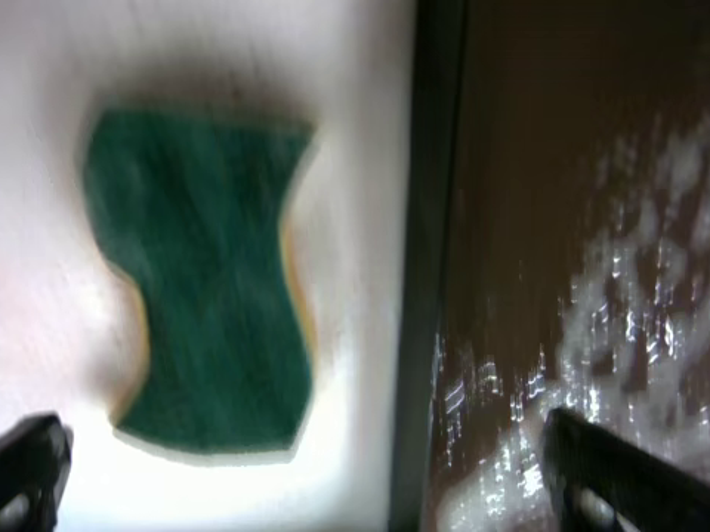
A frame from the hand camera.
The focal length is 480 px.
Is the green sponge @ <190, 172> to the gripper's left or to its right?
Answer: Easy: left.
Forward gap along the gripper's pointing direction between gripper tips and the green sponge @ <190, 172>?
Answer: 6.6 centimeters.
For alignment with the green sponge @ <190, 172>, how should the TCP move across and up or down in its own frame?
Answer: It's 3.3 centimeters to the left and 3.6 centimeters up.
